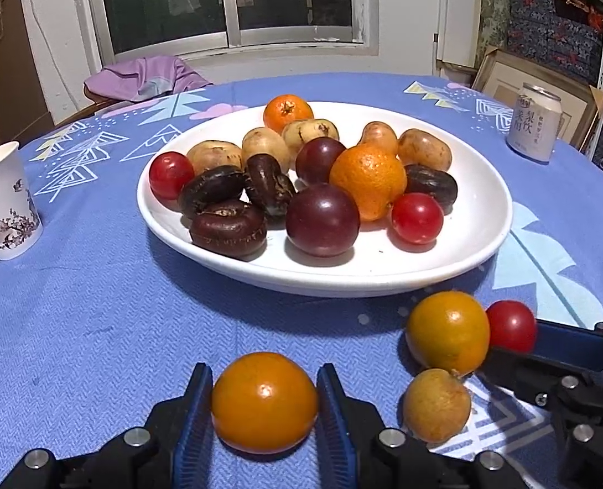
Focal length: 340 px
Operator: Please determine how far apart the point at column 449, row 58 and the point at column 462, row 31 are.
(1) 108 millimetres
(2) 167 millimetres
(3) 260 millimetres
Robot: 2
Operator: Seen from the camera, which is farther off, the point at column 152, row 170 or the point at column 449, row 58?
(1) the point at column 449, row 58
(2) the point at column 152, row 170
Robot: 1
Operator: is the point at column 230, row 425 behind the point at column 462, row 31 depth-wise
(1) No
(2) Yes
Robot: 1
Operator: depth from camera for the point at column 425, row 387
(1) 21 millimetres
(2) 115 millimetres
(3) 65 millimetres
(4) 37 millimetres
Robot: 2
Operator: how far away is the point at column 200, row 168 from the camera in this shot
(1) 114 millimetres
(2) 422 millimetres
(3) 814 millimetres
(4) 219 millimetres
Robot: 4
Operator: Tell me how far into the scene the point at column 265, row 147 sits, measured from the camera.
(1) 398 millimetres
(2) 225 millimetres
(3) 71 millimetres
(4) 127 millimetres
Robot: 2
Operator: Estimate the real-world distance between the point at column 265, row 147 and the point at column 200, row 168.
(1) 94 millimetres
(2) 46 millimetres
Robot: 2
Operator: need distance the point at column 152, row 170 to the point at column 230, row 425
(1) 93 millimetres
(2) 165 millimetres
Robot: 2
